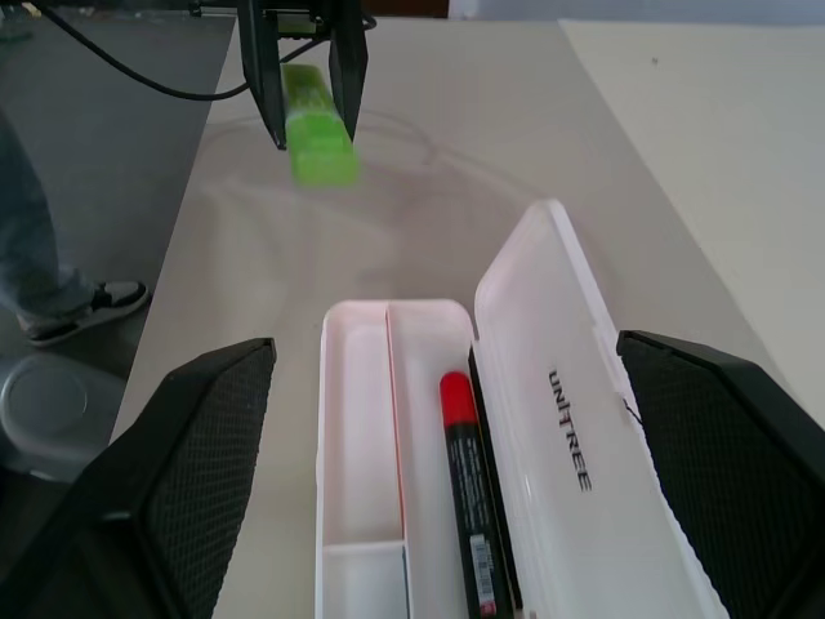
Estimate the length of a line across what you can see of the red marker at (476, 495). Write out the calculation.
True size ≈ 1.6 cm
Opposite edges: (454, 498), (490, 494)
Apparent size = √((490 - 454)² + (498 - 494)²) = 36 px
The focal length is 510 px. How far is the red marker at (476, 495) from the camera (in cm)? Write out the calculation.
Depth = focal length · true size / apparent size = 510 · 1.6 / 36 = 22.7 cm
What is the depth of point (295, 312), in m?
0.307
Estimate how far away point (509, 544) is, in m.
0.224
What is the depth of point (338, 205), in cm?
37.0
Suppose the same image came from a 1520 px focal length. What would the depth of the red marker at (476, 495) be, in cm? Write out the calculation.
Depth = focal length · true size / apparent size = 1520 · 1.6 / 36 = 67.6 cm
